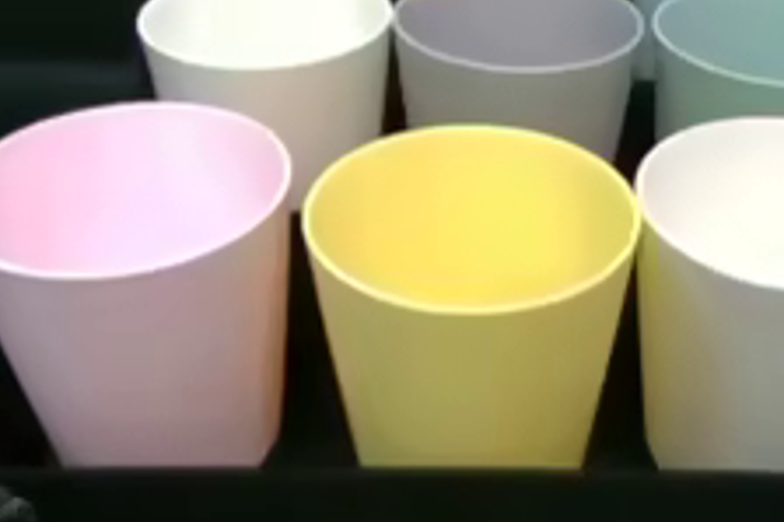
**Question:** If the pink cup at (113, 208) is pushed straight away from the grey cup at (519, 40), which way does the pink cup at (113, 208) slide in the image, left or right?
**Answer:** Left

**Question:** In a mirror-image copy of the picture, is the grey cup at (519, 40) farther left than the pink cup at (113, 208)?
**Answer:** Yes

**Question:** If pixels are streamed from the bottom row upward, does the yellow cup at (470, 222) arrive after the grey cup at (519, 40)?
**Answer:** No

